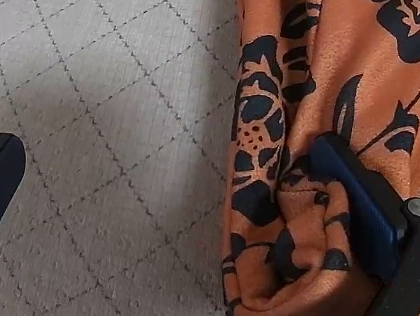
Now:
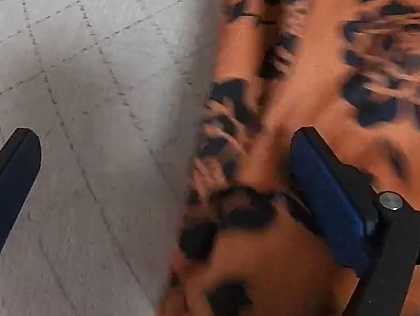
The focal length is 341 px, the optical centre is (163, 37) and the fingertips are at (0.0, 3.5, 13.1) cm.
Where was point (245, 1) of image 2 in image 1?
out of view
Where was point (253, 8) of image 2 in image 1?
out of view
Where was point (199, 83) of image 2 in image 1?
[224, 57]
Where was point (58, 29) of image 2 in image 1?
[73, 20]
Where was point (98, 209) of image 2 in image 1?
[135, 199]
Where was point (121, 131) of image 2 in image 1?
[151, 111]
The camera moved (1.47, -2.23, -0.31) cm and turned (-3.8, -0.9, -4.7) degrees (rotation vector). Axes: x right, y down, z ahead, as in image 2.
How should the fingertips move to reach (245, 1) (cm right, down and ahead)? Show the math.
In image 1: out of view, so can't triangulate
Depth ≈ 14.3 cm
Right of the camera = (x - centre x) * depth / focal length = (245 - 163) * 14.3 / 341 = 3.4 cm
Down from the camera = (y - centre y) * depth / focal length = (1 - 37) * 14.3 / 341 = -1.5 cm
From the fingertips = (right, down, depth) - fingertips = (3.4, -1.5, 14.3) - (0.0, 3.5, 13.1) = (3.4, -5.0, 1.2) cm
If I closed now, would that point be between the fingertips? no
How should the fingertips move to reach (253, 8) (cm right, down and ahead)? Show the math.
In image 1: out of view, so can't triangulate
Depth ≈ 14.1 cm
Right of the camera = (x - centre x) * depth / focal length = (253 - 163) * 14.1 / 341 = 3.7 cm
Down from the camera = (y - centre y) * depth / focal length = (8 - 37) * 14.1 / 341 = -1.2 cm
From the fingertips = (right, down, depth) - fingertips = (3.7, -1.2, 14.1) - (0.0, 3.5, 13.1) = (3.7, -4.7, 1.0) cm
If I closed now, would that point be between the fingertips? no
